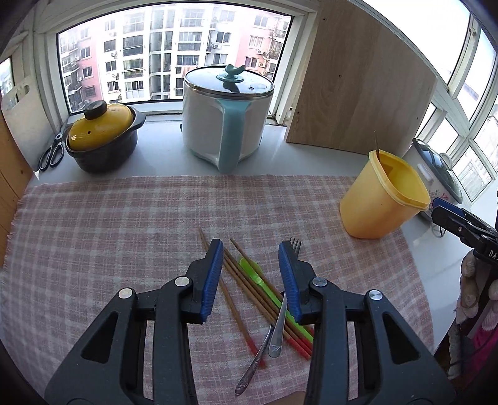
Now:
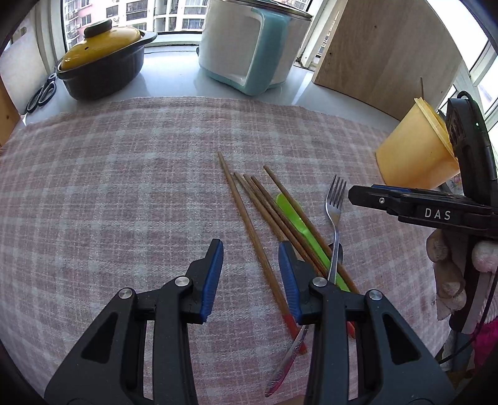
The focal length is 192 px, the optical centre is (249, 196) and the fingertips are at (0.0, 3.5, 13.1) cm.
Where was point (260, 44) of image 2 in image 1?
[224, 132]
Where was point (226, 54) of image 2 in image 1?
[201, 137]
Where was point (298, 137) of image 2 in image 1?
[263, 206]
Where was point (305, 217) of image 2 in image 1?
[262, 273]
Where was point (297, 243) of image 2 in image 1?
[255, 292]
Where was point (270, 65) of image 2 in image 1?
[235, 147]
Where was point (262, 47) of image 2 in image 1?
[226, 134]
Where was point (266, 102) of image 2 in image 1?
[239, 174]
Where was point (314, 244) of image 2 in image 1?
[269, 292]
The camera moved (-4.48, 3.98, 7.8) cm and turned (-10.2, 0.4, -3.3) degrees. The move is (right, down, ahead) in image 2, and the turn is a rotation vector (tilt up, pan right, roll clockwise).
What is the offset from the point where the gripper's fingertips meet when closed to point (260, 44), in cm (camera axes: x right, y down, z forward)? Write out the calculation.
Same point in image 1: (224, 132)
Lens distortion: too large to triangulate
Depth by eye: about 16.7 cm
Right of the camera: about 1.2 cm
Down from the camera: about -17.3 cm
Offset = (right, down, depth) - fingertips = (1.2, -17.3, 16.7) - (0.0, 3.5, 13.1) = (1.2, -20.8, 3.6) cm
Between the fingers? no
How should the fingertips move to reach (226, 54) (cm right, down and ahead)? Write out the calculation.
Same point in image 1: (201, 137)
Lens distortion: too large to triangulate
Depth by eye: about 21.8 cm
Right of the camera: about -3.4 cm
Down from the camera: about -20.5 cm
Offset = (right, down, depth) - fingertips = (-3.4, -20.5, 21.8) - (0.0, 3.5, 13.1) = (-3.4, -24.0, 8.7) cm
Between the fingers? no
